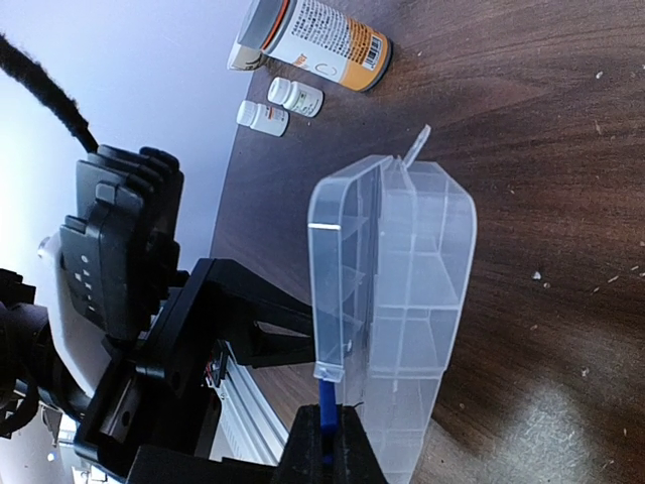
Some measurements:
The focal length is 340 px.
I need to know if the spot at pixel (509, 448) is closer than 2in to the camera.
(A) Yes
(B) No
(B) No
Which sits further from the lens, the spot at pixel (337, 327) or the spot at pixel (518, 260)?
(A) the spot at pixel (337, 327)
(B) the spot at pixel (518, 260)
(B) the spot at pixel (518, 260)
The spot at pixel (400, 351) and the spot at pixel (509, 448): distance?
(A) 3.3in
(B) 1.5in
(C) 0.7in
(A) 3.3in
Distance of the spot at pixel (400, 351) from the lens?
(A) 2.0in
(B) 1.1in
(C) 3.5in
(C) 3.5in
